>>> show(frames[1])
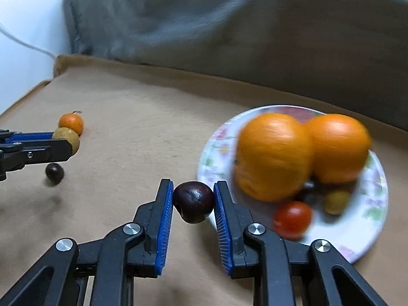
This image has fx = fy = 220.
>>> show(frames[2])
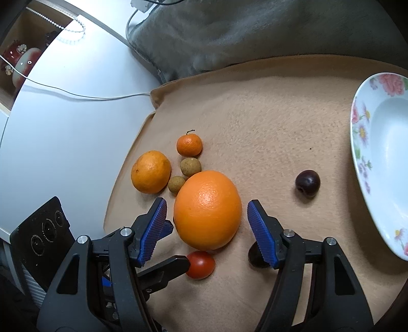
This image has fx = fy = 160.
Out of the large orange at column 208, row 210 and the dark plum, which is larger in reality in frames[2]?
the large orange

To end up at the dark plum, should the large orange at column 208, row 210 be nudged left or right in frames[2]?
right

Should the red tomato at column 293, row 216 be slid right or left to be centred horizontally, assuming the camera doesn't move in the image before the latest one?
left

